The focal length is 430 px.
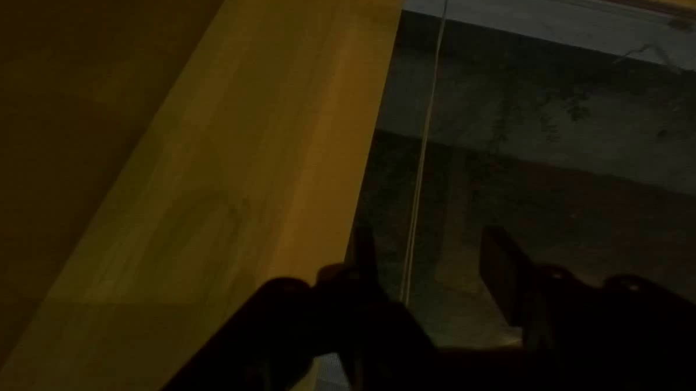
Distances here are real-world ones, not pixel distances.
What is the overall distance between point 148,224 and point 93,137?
102mm

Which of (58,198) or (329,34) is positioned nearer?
(58,198)

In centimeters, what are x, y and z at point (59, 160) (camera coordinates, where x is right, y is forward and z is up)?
(-20.1, 30.1, 2.5)

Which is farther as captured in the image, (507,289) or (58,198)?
(58,198)

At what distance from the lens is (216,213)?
0.28 metres

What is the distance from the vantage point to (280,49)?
0.36 m

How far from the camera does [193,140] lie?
296mm

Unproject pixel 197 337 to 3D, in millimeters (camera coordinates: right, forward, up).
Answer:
(-85, 242, -80)

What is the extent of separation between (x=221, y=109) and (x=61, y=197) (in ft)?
0.39

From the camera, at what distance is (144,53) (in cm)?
36.6

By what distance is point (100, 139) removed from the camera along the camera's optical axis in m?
0.32

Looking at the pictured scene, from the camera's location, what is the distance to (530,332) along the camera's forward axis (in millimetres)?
127

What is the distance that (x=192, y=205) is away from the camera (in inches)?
10.86

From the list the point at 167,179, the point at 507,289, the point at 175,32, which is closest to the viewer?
the point at 507,289

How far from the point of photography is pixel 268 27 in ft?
1.21

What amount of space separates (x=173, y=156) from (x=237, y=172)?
0.04 m
